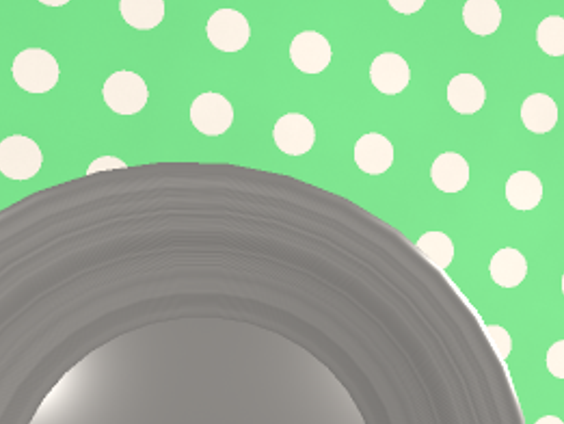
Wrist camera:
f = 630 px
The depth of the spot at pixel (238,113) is 19.7 cm.
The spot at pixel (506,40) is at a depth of 20.9 cm.
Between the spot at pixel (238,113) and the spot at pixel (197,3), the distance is 3.4 cm.
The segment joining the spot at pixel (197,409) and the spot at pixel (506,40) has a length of 15.0 cm.
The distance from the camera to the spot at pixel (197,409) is 17.9 cm.
